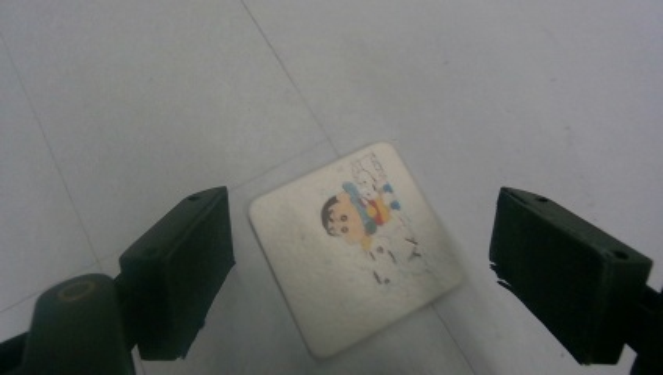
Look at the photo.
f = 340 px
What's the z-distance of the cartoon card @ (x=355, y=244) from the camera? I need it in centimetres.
11.6 centimetres

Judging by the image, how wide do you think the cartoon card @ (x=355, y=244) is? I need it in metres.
0.058 metres

